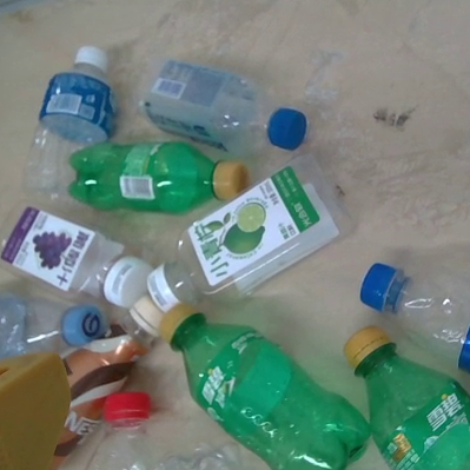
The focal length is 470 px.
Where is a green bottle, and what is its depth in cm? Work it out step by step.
Position in the image: (263, 395)
Opposite edges: (233, 436), (296, 364)
Size in pixels = √((296 - 233)² + (436 - 364)²) = 96 px
True size ≈ 5.7 cm
Depth = focal length × true size / size in pixels = 470 × 5.7 / 96 = 27.9 cm
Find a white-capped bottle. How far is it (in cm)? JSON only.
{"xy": [74, 112], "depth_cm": 42.4}
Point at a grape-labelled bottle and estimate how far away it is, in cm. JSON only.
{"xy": [55, 253], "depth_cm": 39.1}
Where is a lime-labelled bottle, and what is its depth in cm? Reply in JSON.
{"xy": [256, 229], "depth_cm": 33.4}
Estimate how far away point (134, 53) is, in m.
0.510
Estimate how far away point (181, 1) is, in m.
0.514
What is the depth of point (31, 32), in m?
0.594
